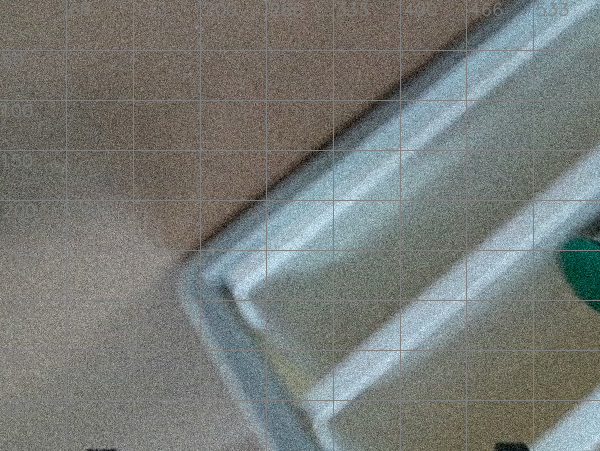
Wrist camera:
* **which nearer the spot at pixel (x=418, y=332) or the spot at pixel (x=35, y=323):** The spot at pixel (x=418, y=332).
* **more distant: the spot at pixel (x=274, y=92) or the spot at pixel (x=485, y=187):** The spot at pixel (x=485, y=187).
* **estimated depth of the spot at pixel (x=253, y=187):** 29.1 centimeters.
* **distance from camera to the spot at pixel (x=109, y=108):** 22.9 centimeters.
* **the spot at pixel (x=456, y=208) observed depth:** 32.8 centimeters.
